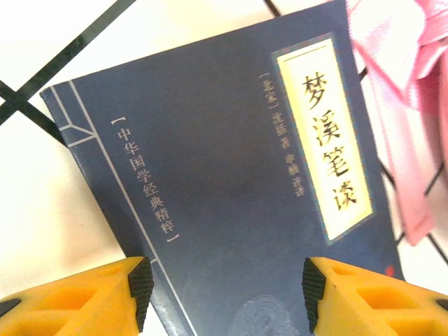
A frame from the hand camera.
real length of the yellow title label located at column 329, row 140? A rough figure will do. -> 0.09m
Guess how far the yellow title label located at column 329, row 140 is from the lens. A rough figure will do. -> 0.13m
